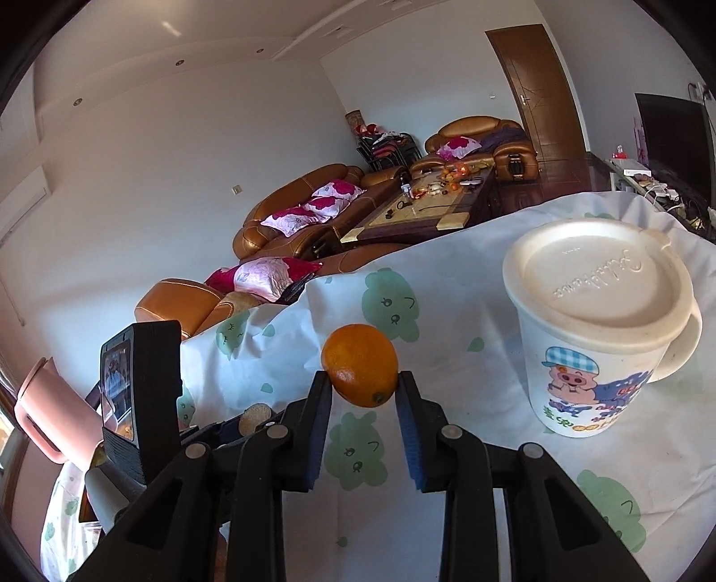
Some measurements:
Which 3D move takes the orange near [359, 358] to the cartoon mug near [577, 292], stated as camera left/right, up/down and forward/back distances?
9.2 cm to the right, 2.7 cm up and 2.1 cm back
With the gripper camera view in mind, would the orange near [359, 358] be wider than 5 cm?
no
